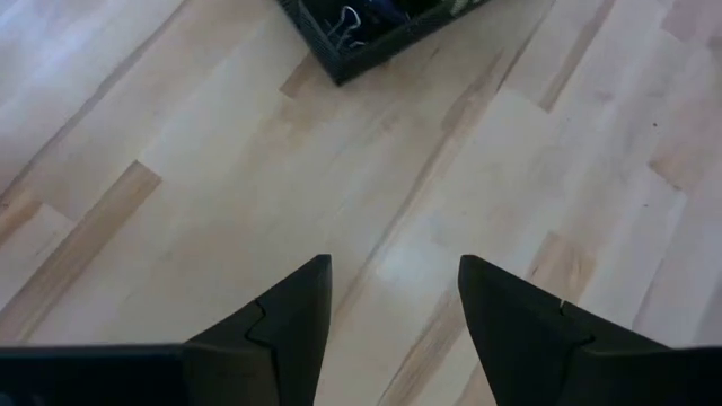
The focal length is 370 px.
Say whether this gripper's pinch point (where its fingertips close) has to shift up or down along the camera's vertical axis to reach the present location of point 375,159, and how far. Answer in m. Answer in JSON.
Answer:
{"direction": "up", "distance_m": 0.052}

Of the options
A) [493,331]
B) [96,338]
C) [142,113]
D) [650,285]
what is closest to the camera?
[493,331]

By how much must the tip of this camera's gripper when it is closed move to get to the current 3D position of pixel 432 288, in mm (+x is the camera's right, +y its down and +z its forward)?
(36, 37, 140)

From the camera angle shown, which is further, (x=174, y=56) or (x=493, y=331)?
(x=174, y=56)

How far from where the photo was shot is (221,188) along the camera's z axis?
0.24 m

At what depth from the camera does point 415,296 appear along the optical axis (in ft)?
0.81

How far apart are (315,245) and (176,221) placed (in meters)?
0.09

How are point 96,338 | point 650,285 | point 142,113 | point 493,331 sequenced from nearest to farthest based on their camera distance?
point 493,331 → point 96,338 → point 142,113 → point 650,285

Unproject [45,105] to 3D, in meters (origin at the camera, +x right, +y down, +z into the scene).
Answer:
(-0.206, -0.066, 0.234)

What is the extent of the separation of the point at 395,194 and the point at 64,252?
0.695 feet

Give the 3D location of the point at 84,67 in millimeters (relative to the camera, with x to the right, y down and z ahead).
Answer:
(-188, -94, 242)

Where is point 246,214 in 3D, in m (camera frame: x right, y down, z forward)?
(-0.078, 0.005, 0.241)

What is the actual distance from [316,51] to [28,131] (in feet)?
0.63

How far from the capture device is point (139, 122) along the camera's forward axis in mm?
241

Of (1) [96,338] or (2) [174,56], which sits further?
(2) [174,56]

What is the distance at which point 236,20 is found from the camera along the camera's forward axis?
26.4 centimetres

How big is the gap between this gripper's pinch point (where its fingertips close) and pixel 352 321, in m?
0.14

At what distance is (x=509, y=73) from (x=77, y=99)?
31.0 centimetres

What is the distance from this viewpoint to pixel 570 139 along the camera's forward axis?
11.22 inches

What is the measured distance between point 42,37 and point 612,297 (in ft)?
1.43

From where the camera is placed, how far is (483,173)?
0.885 ft

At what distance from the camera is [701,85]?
1.026 feet

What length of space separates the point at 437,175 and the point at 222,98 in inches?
6.31

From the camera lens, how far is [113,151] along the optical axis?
9.28 inches

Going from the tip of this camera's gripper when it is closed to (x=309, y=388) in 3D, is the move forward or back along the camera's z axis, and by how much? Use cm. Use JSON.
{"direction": "back", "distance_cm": 2.9}

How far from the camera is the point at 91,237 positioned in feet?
0.74

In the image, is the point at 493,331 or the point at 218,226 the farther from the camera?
the point at 218,226
